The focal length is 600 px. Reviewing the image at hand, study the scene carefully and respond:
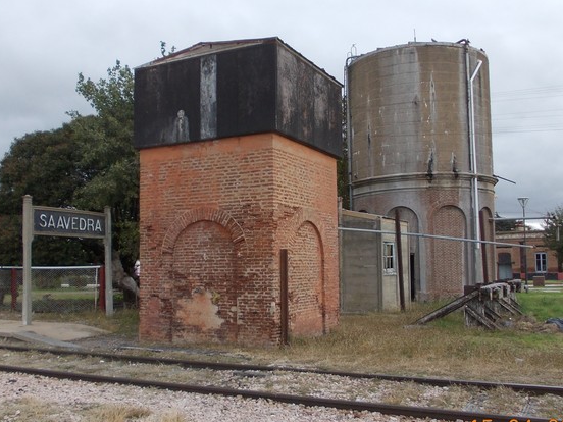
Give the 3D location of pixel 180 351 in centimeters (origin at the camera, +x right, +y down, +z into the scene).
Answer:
(-204, 282, 1194)

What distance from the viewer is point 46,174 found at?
24041mm

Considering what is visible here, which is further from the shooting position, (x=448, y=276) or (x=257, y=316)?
(x=448, y=276)

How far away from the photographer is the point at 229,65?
13081 millimetres

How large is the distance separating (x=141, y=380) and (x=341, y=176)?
83.2 ft

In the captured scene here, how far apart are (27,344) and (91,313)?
680 cm

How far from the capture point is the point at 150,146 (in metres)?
14.0

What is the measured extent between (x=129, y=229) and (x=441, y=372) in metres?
14.3

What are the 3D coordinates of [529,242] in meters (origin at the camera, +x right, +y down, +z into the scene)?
(26.01, 3.26, 62.85)

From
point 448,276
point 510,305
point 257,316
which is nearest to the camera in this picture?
point 257,316

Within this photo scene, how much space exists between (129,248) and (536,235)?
52.7 m

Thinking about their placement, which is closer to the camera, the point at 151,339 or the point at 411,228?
the point at 151,339

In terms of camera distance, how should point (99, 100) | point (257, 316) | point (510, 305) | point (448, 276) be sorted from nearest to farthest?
point (257, 316)
point (510, 305)
point (99, 100)
point (448, 276)

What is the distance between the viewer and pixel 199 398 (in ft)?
25.6

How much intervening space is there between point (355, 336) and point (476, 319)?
3794 mm

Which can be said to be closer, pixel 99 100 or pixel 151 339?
pixel 151 339

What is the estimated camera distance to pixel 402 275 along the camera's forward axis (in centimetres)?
2049

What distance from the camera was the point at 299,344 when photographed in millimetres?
12429

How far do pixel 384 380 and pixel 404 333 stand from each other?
535 cm

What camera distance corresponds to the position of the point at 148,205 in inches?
552

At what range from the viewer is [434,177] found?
89.7 ft

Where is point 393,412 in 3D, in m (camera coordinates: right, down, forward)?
(1.27, 2.29, 6.78)

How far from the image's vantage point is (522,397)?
7.53m
